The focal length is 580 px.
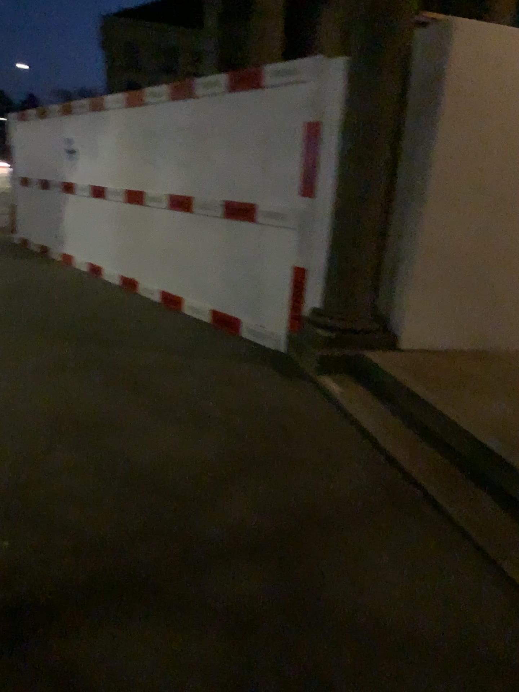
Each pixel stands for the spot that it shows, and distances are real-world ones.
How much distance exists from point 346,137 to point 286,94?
2.33 ft

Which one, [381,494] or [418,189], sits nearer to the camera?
[381,494]

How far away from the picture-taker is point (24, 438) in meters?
2.88

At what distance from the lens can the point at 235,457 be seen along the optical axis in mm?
2861

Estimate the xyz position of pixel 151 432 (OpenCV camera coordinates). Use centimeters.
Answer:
(-57, 50, 306)

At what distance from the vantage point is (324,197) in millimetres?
4023

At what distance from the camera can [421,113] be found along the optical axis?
3795 mm

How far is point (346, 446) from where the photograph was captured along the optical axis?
3020mm

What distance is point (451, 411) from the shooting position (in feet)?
10.3

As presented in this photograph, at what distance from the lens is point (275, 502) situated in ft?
8.10

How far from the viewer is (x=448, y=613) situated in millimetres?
1883

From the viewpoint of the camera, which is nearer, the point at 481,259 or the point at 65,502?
the point at 65,502

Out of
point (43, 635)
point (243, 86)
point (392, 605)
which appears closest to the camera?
point (43, 635)

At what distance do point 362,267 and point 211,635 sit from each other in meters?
2.71

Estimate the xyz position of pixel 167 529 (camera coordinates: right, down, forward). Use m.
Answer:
(-0.35, 0.74, 2.22)

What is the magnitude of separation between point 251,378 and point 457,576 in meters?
2.10

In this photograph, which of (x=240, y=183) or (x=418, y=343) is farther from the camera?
(x=240, y=183)

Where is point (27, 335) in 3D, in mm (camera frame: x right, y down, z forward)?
(-1849, -26, 4598)

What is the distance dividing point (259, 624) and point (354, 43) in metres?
3.37

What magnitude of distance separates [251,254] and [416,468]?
255cm

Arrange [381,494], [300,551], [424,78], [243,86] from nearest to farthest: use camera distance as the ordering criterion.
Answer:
[300,551] < [381,494] < [424,78] < [243,86]

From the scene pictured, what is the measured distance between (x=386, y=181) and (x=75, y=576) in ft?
9.85

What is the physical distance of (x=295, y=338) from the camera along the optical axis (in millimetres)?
4277
